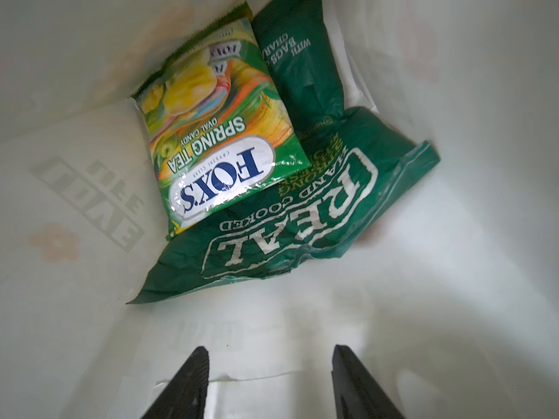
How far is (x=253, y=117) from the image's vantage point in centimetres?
18.0

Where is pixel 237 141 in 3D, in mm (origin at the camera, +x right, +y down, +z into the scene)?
(-33, -47, 180)

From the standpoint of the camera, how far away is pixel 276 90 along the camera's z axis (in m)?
0.186

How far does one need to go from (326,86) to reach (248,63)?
0.064 m

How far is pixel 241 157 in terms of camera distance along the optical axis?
0.181 m

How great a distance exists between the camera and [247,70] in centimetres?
18.2

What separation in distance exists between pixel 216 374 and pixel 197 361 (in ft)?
0.534

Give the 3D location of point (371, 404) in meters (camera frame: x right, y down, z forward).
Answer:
(0.024, 0.048, 0.060)

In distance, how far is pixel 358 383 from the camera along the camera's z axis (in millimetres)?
67

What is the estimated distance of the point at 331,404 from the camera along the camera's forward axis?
17.0 centimetres

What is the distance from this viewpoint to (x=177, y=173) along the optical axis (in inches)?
7.54

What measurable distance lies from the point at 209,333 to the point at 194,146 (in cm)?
16.6

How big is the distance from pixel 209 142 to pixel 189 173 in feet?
0.092

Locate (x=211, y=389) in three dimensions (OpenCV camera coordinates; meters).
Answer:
(-0.060, 0.150, 0.197)

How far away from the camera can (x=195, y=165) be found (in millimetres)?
187

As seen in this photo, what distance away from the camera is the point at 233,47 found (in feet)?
0.604
